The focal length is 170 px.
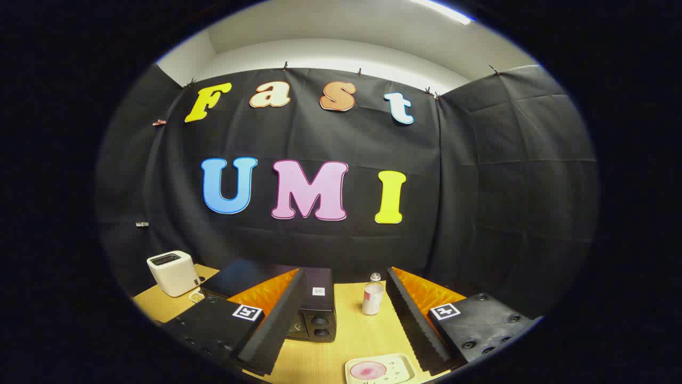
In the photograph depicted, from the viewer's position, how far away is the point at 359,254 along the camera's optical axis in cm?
84.9

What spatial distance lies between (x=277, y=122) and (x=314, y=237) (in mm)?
699

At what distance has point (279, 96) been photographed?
0.78 meters

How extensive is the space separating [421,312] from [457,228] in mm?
974

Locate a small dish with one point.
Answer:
(196,297)

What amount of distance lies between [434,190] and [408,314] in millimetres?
1019

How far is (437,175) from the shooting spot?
0.96 m

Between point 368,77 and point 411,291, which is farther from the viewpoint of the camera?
point 368,77

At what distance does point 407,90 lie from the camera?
3.112ft

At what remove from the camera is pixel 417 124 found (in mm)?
946

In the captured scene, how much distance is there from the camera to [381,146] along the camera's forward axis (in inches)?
34.93

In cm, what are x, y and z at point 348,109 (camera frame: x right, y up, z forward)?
(1.5, 57.6, 85.6)

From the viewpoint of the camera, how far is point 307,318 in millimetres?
266

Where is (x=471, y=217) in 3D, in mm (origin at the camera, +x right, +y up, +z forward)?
(666, -115, 752)

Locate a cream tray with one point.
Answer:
[402, 363]

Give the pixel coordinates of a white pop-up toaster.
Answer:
[172, 273]

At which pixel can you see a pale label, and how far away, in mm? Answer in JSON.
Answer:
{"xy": [373, 295], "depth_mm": 436}

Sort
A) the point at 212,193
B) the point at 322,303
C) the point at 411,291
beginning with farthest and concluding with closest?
1. the point at 212,193
2. the point at 322,303
3. the point at 411,291

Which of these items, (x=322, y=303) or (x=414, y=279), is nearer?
(x=414, y=279)

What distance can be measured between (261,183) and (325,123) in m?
0.47

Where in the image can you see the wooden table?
(354, 330)

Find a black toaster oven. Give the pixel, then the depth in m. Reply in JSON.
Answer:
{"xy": [314, 298], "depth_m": 0.325}

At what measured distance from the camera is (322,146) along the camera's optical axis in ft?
2.69
